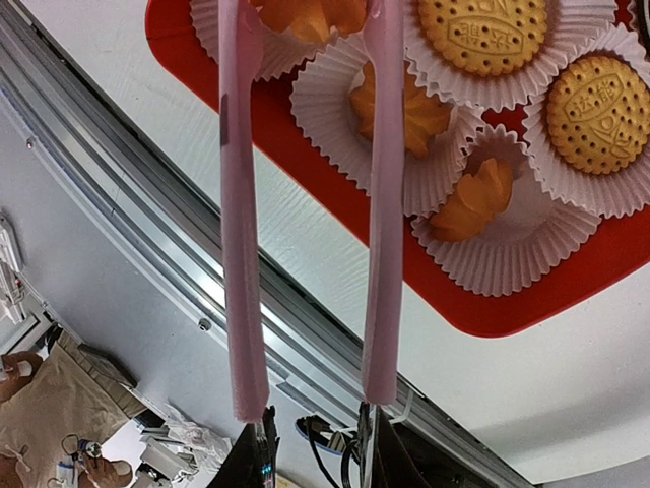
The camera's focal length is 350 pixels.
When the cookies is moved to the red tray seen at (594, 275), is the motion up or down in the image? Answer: down
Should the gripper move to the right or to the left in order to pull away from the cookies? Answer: left
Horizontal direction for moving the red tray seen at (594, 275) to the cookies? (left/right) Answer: left
